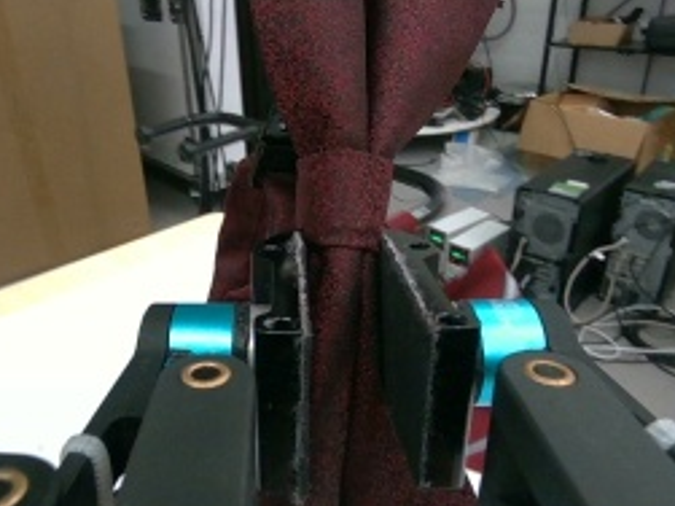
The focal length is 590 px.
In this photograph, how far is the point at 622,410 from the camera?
0.218 feet

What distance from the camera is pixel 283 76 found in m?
0.098

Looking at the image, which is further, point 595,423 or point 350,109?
point 350,109

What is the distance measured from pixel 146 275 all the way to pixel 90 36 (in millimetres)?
1494

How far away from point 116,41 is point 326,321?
1984 mm

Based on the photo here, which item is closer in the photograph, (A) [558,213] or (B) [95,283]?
(B) [95,283]

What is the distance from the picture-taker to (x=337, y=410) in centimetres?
10.1

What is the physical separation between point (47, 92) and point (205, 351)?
1926 millimetres

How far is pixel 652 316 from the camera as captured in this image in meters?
1.650

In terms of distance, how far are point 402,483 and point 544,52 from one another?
3.281 m

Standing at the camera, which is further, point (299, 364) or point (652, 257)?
point (652, 257)

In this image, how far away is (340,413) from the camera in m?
0.102

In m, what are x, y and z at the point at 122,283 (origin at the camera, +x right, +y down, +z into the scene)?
(-0.210, 0.030, 0.549)

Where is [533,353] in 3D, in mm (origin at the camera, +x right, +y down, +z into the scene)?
(24, 13, 76)

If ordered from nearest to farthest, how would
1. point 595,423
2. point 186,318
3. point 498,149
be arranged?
1. point 595,423
2. point 186,318
3. point 498,149

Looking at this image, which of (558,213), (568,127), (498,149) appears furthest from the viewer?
(498,149)

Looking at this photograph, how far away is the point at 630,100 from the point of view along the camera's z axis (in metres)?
2.537

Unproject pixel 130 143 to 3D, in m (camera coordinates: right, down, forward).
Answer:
(-0.720, -0.379, 1.970)

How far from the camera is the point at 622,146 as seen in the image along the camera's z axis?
2316 millimetres

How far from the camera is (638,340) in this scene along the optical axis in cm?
156.7

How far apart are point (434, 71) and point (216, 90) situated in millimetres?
1353

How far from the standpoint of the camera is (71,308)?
50.9 cm

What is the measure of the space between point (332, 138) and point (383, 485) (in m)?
0.064
